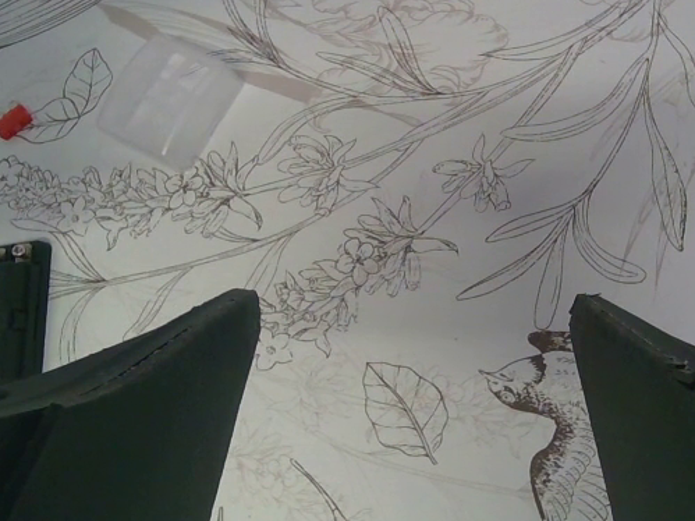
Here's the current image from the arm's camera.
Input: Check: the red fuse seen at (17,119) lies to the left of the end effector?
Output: Yep
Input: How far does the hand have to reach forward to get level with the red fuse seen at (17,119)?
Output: The red fuse seen at (17,119) is 6.5 in ahead.
